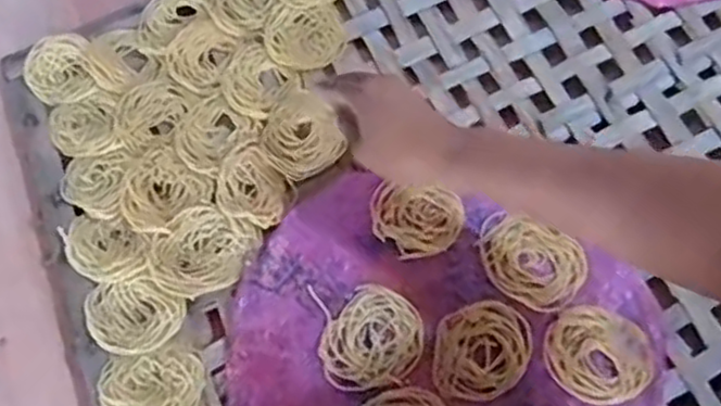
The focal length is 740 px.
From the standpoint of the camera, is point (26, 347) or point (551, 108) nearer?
point (26, 347)

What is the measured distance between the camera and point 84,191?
2.100 ft

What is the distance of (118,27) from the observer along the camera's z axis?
27.17 inches

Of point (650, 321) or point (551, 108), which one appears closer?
point (650, 321)

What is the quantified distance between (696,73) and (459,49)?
8.63 inches

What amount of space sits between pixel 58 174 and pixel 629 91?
518mm

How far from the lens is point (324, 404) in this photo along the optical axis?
1.938 feet

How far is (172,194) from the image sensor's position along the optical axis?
2.092 ft

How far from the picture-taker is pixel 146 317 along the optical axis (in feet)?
1.988

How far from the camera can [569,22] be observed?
70.8 cm

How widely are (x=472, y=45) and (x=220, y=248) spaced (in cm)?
30.3

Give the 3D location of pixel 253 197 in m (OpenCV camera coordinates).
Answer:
(-0.092, -0.007, 0.640)

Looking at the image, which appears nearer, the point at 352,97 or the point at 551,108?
the point at 352,97

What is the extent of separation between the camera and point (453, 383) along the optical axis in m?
0.593

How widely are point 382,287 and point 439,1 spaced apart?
0.290 meters

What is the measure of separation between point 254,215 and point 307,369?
13.3 cm

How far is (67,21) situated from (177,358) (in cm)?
35.8

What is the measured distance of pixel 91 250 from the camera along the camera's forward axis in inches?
24.53

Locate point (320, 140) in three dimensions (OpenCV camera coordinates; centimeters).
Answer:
(-3.6, -5.6, 65.4)

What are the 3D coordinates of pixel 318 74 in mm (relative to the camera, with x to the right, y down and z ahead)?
(-40, -121, 686)

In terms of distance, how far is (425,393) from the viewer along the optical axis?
590mm
